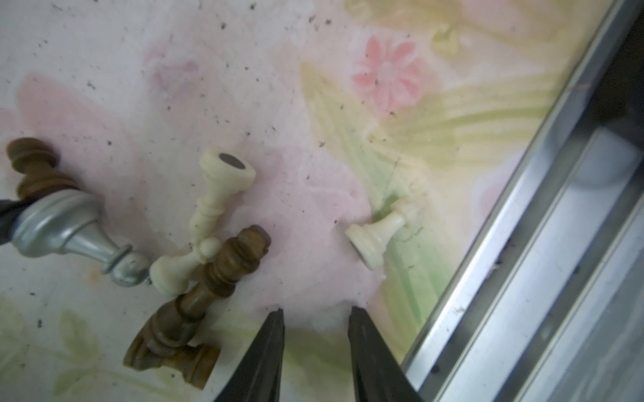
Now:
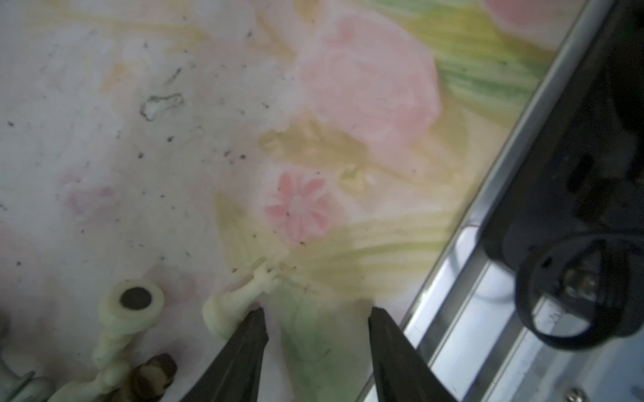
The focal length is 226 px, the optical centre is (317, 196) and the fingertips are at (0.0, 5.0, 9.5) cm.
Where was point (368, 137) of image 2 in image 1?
out of view
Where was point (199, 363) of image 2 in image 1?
[288, 242]
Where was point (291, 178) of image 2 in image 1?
[380, 43]
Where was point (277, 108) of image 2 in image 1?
out of view
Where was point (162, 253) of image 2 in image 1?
[248, 129]
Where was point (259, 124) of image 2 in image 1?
out of view
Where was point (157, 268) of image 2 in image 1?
[243, 144]
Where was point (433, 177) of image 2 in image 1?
[535, 35]
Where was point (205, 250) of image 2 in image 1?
[291, 124]
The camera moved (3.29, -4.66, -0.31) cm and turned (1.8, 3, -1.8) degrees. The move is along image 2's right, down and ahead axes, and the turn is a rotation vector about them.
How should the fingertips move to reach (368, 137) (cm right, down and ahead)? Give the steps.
In image 1: out of view, so can't triangulate
Depth by eye ≈ 9.7 cm
Right of the camera ≈ 2.2 cm
Down from the camera ≈ -2.3 cm
From the fingertips = (right, down, depth) - fingertips = (2.2, -2.3, 9.7) - (0.0, 5.0, 9.5) = (2.2, -7.3, 0.2) cm
Between the fingers? no
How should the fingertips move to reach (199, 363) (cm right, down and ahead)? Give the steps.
In image 1: (288, 242)
Lens distortion: small
With the camera's turn undone = (288, 242) rotated by (-1.8, -3, 1.8) degrees = (274, 249)
Disparity in y = 249 - 363 = -114 px
Pixels from centre = 249 - 196 = 53 px
Depth = (focal length · move down - pixels from centre · move ahead) / disparity = (226 · (-4.66) - 53 · (-0.31)) / (-114) = (-1053.16 - (-16.43)) / (-114) = -1036.73 / (-114) = 9.1 cm
Right of the camera ≈ -4.7 cm
Down from the camera ≈ 6.3 cm
From the fingertips = (right, down, depth) - fingertips = (-4.7, 6.3, 9.1) - (0.0, 5.0, 9.5) = (-4.7, 1.3, -0.4) cm
Between the fingers? maybe
